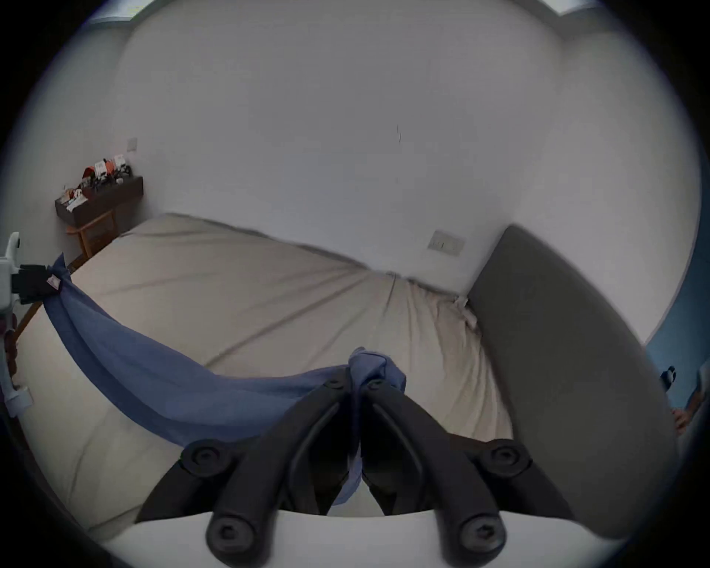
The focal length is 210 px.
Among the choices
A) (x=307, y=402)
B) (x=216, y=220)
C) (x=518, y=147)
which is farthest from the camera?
(x=216, y=220)

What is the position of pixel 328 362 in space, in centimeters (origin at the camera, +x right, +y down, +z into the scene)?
(-7.3, 21.9, 56.6)

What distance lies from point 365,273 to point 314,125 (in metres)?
0.714

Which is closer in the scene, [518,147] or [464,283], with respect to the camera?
[518,147]

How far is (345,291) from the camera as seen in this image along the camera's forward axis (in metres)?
0.843

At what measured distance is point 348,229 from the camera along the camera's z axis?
971mm

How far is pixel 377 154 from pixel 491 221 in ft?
2.028

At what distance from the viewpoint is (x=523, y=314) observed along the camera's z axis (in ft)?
2.035

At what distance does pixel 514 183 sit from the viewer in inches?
28.37

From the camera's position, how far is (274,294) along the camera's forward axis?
2.353 ft

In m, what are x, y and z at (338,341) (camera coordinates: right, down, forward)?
(-0.051, 0.176, 0.633)

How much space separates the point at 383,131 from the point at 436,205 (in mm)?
393

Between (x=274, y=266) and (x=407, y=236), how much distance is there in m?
0.619

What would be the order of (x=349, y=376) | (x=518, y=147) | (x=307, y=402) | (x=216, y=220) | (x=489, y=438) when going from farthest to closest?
(x=216, y=220)
(x=518, y=147)
(x=489, y=438)
(x=349, y=376)
(x=307, y=402)

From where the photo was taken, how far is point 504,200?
0.781 metres

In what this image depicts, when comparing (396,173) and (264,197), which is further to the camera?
(264,197)

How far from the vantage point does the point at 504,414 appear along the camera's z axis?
51.7 centimetres

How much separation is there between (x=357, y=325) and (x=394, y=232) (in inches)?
19.15

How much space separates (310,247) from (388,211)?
0.426 meters

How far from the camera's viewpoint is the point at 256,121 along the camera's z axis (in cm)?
69.6

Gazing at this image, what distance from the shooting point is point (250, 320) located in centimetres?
59.7

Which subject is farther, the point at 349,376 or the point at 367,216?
the point at 367,216

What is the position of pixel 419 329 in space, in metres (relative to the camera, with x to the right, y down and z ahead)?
(0.248, 0.172, 0.777)
